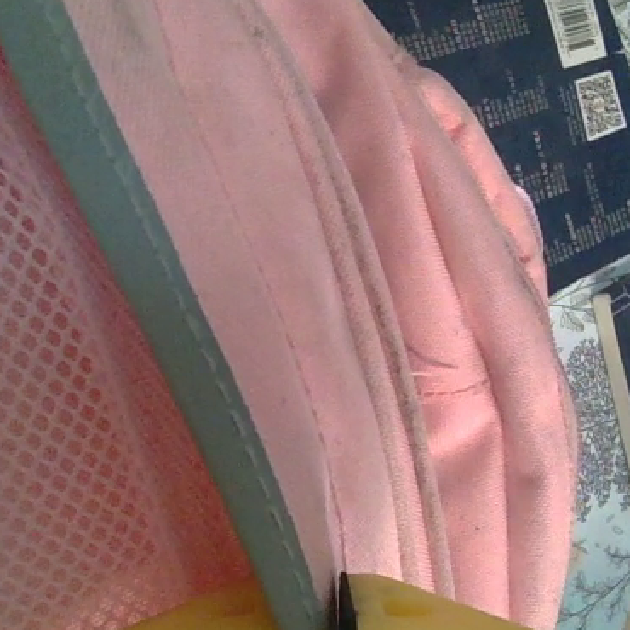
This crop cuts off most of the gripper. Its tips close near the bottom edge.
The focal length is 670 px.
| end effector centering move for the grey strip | 3.3 cm left and 7.6 cm up |
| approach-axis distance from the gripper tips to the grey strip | 1.1 cm |
